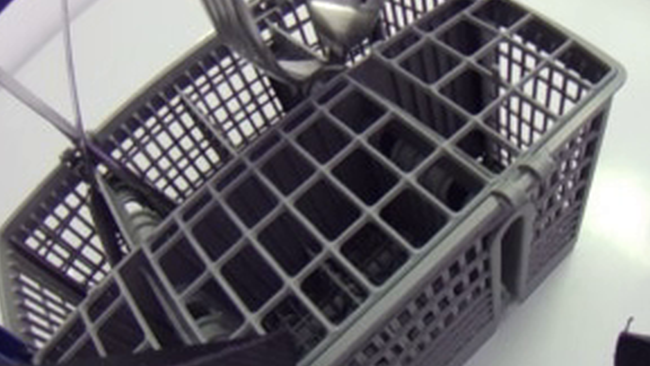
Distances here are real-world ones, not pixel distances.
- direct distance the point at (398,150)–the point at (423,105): 1.9 cm
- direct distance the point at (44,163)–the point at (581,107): 43.8 cm
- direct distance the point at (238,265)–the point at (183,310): 2.3 cm
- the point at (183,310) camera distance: 14.8 cm
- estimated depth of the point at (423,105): 18.4 cm
